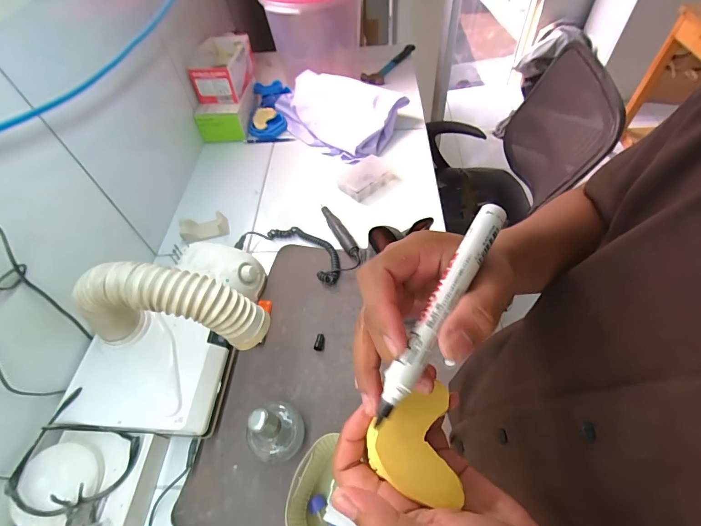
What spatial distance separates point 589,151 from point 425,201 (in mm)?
1559

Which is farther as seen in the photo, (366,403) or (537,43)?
(537,43)

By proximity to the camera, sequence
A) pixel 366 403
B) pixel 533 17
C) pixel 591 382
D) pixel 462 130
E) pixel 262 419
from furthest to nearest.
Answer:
pixel 533 17 → pixel 462 130 → pixel 262 419 → pixel 591 382 → pixel 366 403

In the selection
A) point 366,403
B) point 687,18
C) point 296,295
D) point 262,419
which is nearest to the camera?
point 366,403

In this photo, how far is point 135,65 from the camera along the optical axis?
795mm

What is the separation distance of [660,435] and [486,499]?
0.341 feet

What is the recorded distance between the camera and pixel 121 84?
2.645ft

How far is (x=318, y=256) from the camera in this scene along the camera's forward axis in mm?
683

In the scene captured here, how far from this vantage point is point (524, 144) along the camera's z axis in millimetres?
1748

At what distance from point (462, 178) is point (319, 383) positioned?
105.7 cm

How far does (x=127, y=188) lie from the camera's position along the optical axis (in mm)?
966

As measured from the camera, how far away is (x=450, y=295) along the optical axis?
0.188 metres

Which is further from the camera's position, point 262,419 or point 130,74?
point 130,74

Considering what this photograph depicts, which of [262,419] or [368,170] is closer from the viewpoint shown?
[262,419]

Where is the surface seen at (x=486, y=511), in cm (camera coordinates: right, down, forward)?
(8.1, 14.8, 20.8)

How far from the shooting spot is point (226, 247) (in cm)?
62.4

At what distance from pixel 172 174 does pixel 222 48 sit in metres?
0.380

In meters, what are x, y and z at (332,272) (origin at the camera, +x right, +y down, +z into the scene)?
(-0.033, 0.018, 0.645)

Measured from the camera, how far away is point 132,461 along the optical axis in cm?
45.5

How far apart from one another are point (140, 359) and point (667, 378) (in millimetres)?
591

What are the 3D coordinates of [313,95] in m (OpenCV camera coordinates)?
(-0.095, -0.426, 0.894)

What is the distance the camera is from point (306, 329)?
0.601m

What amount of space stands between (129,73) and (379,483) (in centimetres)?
97.1
